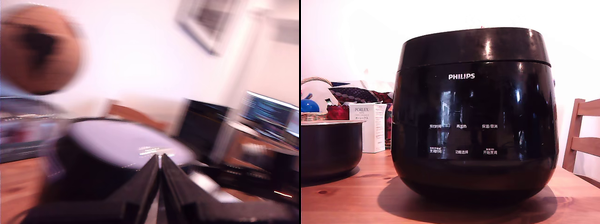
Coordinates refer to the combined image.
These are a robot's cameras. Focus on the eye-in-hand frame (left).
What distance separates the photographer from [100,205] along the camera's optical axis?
0.189ft

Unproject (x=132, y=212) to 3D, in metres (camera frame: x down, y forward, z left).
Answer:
(0.031, 0.064, 0.006)

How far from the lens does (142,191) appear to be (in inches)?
3.41

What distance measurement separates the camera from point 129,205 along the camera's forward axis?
62 millimetres

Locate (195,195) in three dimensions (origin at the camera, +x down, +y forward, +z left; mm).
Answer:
(33, 82, -17)

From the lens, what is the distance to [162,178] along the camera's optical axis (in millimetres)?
115

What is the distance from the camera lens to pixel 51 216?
0.177 feet

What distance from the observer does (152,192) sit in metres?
0.10

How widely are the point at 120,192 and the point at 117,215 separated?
0.03 m

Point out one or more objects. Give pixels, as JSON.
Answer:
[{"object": "shiny round lid", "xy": [121, 143]}, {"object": "blurred person", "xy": [39, 49]}]

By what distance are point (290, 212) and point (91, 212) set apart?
0.05 metres

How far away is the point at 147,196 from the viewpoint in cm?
8.7

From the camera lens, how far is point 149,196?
0.09 meters
